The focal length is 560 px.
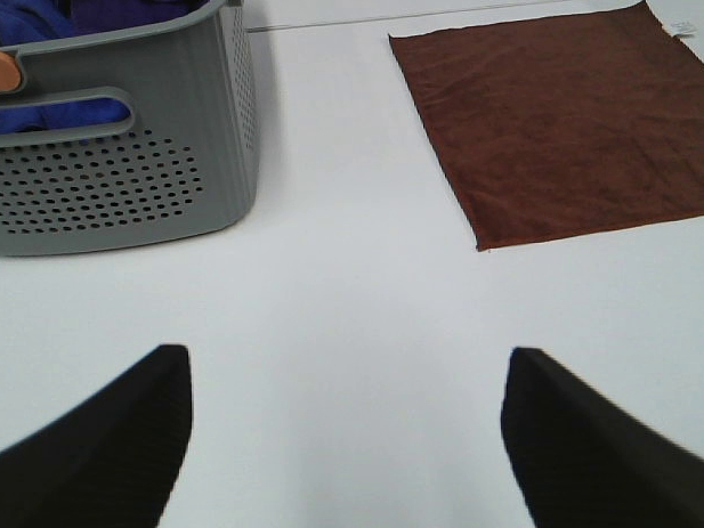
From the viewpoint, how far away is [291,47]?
65.0 centimetres

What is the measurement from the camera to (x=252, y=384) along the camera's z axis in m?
0.391

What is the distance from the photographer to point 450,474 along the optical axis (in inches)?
13.90

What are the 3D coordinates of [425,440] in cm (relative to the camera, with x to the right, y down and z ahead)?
(4.6, 11.2, 36.6)

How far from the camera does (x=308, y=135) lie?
21.76 inches

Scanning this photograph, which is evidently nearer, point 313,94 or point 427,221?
point 427,221

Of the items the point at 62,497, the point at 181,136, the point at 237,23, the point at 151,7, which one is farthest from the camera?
the point at 151,7

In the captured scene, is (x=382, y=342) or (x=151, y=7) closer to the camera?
(x=382, y=342)

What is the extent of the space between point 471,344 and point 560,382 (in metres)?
0.312

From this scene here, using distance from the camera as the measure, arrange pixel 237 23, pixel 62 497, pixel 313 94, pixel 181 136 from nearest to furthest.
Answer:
pixel 62 497
pixel 181 136
pixel 237 23
pixel 313 94

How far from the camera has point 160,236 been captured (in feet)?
1.501

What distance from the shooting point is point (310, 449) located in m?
0.363

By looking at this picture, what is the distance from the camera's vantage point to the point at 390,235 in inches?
18.61

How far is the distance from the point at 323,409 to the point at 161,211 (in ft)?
0.643

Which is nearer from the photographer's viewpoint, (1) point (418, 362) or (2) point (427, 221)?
(1) point (418, 362)

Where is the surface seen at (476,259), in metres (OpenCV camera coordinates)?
(0.100, -0.004, 0.456)

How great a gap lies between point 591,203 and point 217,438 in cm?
35.9

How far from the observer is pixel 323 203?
0.497 metres

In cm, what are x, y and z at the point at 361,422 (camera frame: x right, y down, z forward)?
(0.6, 10.3, 37.4)

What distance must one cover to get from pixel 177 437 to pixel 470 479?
0.279 meters

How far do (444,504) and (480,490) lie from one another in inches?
0.94

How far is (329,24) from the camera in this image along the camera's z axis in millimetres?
681

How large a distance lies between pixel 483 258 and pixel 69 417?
39.9 centimetres
